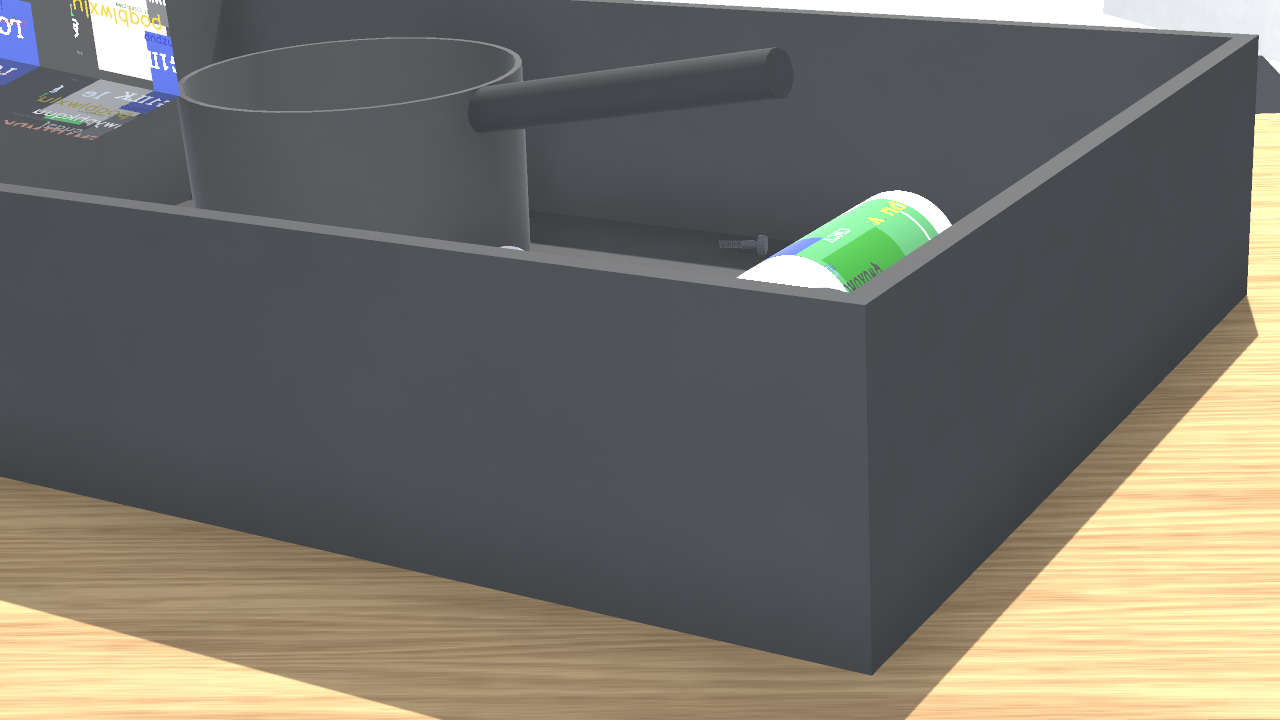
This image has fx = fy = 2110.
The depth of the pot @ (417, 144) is 38.5 inches.
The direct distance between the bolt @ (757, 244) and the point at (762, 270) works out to 8.0 inches.
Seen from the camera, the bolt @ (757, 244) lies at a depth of 41.3 inches.
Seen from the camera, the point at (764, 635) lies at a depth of 26.2 inches.
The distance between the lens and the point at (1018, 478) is 29.0 inches.
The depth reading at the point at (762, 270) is 33.4 inches.
